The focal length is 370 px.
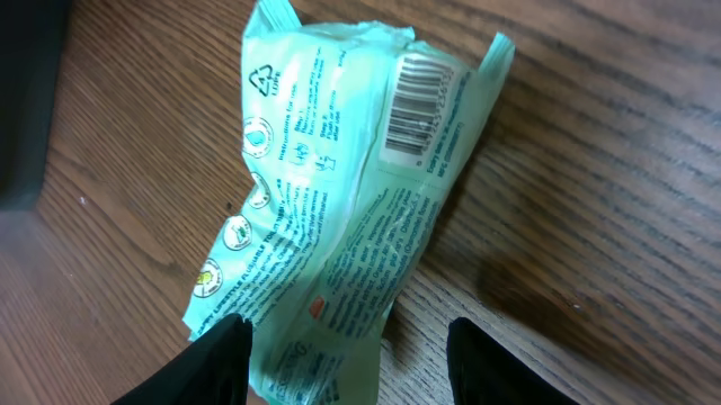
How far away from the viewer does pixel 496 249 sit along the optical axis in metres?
0.108

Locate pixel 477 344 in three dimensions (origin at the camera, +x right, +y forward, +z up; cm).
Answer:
(2.5, 7.6, -3.0)

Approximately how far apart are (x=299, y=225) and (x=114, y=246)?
15.4cm

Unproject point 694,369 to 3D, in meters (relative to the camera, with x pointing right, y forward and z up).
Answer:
(0.082, 0.088, -0.041)

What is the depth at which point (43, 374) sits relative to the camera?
0.867 feet

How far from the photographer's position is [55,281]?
0.243 meters

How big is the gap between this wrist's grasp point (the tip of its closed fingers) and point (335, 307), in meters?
0.009

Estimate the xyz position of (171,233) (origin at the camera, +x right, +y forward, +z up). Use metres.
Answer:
(-0.091, 0.179, -0.016)

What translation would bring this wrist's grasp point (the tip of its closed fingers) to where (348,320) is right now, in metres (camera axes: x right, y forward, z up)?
(-0.002, 0.002, 0.003)

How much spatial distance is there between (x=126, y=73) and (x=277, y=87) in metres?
0.126

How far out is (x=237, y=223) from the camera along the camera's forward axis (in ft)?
0.396

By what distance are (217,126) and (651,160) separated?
0.151m

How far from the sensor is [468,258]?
0.367 feet

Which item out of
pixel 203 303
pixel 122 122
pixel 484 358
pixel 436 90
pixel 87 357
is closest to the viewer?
pixel 484 358

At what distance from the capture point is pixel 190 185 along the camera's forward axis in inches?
6.66

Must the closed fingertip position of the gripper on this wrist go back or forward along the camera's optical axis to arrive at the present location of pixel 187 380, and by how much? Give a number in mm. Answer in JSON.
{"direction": "back", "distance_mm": 34}

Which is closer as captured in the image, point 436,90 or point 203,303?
point 436,90

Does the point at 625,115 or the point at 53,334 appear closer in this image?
the point at 625,115

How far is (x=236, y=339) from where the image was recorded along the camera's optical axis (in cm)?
8.2

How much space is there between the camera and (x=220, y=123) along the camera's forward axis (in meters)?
0.157

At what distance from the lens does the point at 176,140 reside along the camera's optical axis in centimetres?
17.2

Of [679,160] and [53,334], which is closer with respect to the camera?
[679,160]

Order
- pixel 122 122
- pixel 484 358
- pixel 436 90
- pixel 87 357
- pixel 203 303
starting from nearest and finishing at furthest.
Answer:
pixel 484 358 < pixel 436 90 < pixel 203 303 < pixel 122 122 < pixel 87 357

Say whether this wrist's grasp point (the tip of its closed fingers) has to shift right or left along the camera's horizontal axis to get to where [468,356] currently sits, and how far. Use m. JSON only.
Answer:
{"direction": "right", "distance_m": 0.024}

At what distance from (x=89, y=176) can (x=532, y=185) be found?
232mm

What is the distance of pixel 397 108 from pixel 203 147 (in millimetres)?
105

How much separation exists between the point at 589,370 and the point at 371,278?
0.065 meters
